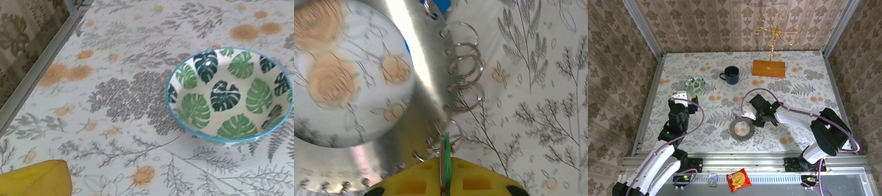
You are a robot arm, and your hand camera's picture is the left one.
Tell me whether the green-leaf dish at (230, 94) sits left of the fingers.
no
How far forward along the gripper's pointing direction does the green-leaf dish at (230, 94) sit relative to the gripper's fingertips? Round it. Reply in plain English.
Counting only the direction the gripper points, the green-leaf dish at (230, 94) is ahead of the jaw tips by 9 inches.
